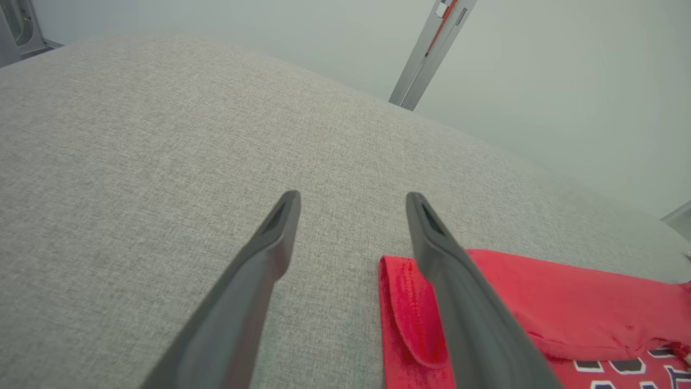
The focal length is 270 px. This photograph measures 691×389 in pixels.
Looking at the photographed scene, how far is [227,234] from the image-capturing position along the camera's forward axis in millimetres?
157

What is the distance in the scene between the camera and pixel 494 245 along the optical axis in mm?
226

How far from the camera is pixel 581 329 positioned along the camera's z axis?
18.7 cm

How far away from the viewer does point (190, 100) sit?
0.233 m

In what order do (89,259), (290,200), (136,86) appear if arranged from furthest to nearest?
(136,86) > (89,259) > (290,200)

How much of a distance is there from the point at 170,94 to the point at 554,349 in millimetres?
361

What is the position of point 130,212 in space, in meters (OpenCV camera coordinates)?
(-0.123, 0.016, 0.148)

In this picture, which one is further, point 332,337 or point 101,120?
point 101,120

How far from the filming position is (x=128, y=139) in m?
0.183

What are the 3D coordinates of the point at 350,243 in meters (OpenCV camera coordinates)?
(0.003, 0.040, 0.180)

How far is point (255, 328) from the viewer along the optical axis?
6.7 cm

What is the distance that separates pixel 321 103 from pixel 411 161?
0.403ft

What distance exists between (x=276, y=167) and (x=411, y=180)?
4.98 inches

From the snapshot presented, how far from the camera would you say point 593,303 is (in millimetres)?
207

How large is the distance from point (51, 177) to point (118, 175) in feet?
0.115

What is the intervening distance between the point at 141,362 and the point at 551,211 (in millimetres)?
382

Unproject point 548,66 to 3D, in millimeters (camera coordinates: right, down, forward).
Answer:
(471, -275, 594)

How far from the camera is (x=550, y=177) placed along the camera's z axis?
383mm

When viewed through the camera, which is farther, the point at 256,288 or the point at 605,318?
the point at 605,318

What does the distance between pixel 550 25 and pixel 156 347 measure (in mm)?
794

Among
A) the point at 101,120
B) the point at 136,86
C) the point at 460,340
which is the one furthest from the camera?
the point at 136,86

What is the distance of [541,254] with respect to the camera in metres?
0.237

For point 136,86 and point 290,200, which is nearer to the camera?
point 290,200
